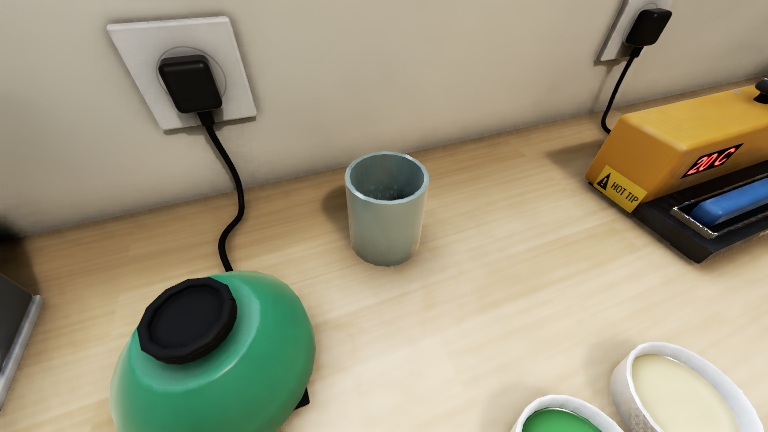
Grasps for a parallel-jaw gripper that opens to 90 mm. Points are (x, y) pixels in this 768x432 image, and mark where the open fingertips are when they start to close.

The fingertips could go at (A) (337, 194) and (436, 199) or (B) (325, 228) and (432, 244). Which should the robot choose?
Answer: A

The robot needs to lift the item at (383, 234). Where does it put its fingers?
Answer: [[335, 200], [436, 203]]

